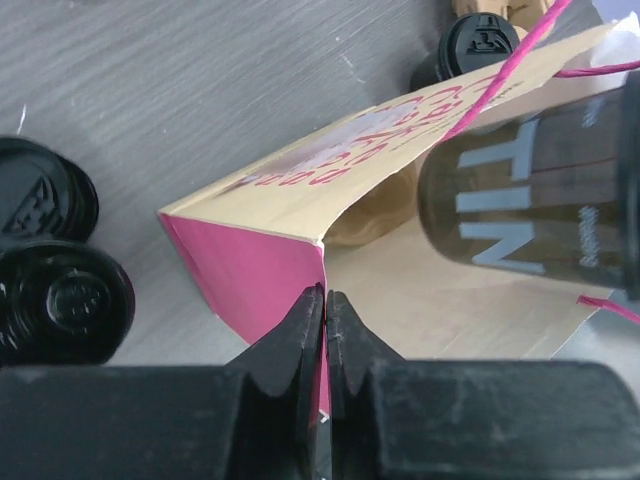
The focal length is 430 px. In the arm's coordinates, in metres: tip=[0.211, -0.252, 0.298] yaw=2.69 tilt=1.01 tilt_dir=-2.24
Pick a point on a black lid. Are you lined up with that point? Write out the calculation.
Black lid: at (19, 197)
Going straight down, the gripper lands at: (228, 289)
Offset right in the picture: about -0.161 m
Offset up in the picture: about 0.069 m
Picture right, in the arm's axes = (cos(yaw), sin(yaw)) = (cos(2.69), sin(2.69)) = (-0.900, 0.436)
Picture up, in the arm's axes = (-sin(yaw), cos(yaw)) = (-0.436, -0.900)
Move = offset right * picture right + offset up * picture up = -0.161 * (-0.900, 0.436) + 0.069 * (-0.436, -0.900) = (0.115, -0.132) m
Target = tip + move = (0.211, -0.252) + (0.115, -0.132) = (0.326, -0.384) m
Length of the move = sqrt(0.115^2 + (-0.132)^2) = 0.175 m
Lined up (within 0.02 m)? 0.175 >= 0.02, so no
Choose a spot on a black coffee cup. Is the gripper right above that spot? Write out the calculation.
Black coffee cup: at (558, 197)
Going straight down, the gripper lands at: (228, 289)
Offset right in the picture: about 0.080 m
Offset up in the picture: about 0.036 m
Picture right, in the arm's axes = (cos(yaw), sin(yaw)) = (cos(2.69), sin(2.69)) = (-0.900, 0.436)
Picture up, in the arm's axes = (-sin(yaw), cos(yaw)) = (-0.436, -0.900)
Move = offset right * picture right + offset up * picture up = 0.080 * (-0.900, 0.436) + 0.036 * (-0.436, -0.900) = (-0.088, 0.002) m
Target = tip + move = (0.211, -0.252) + (-0.088, 0.002) = (0.123, -0.250) m
Length of the move = sqrt((-0.088)^2 + 0.002^2) = 0.088 m
Lined up (within 0.02 m)? 0.088 >= 0.02, so no
